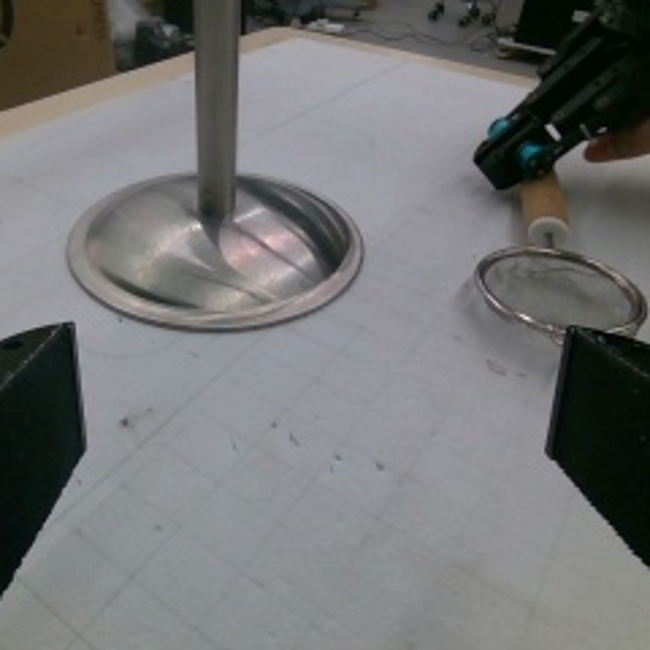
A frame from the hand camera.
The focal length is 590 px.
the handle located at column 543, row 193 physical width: 2.4cm
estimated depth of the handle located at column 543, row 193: 32.1cm
